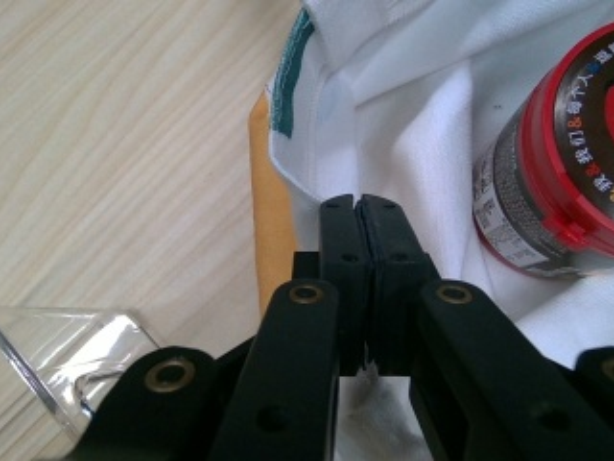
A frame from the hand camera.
**Question:** How far is pixel (605, 173) from where the picture was taken?
A: 66mm B: 45mm C: 97mm
**Answer:** C

**Question:** Tell me which of pixel (359, 204) and pixel (382, 48) sits nearer to the lens.
A: pixel (382, 48) B: pixel (359, 204)
**Answer:** B

**Question:** In this image, is pixel (421, 154) over 70mm away from the camera?
A: Yes B: No
**Answer:** A

**Question:** Compute the norm of the vector from pixel (294, 337) to pixel (70, 406).
A: 116mm B: 45mm C: 72mm
**Answer:** C

